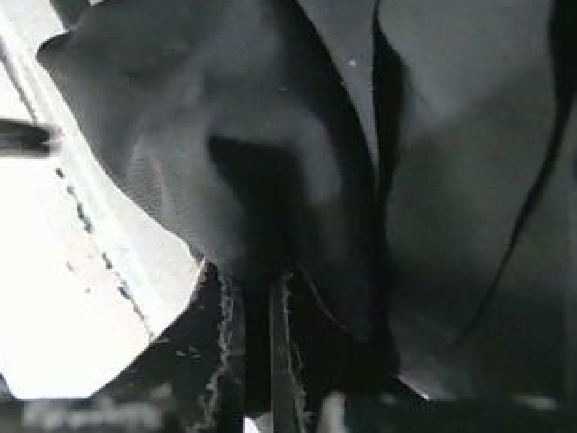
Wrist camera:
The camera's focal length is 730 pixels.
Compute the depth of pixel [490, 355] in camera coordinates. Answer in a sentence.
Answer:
In this image, the depth of pixel [490, 355] is roughly 0.105m.
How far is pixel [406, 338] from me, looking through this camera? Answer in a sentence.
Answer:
From the viewpoint of this photo, pixel [406, 338] is 0.117m away.
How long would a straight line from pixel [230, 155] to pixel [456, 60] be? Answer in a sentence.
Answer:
The distance from pixel [230, 155] to pixel [456, 60] is 0.041m.
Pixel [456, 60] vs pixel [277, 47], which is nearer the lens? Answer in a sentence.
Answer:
In the comparison between pixel [456, 60] and pixel [277, 47], the closer to the camera is pixel [456, 60].
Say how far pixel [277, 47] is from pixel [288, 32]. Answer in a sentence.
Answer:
The distance of pixel [277, 47] from pixel [288, 32] is about 0.003m.
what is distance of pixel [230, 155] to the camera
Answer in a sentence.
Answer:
In this image, the depth of pixel [230, 155] is roughly 0.116m.
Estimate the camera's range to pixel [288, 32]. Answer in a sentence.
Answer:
From the lens, pixel [288, 32] is about 0.113m away.
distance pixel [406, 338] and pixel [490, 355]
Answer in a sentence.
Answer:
The direct distance between pixel [406, 338] and pixel [490, 355] works out to 0.016m.
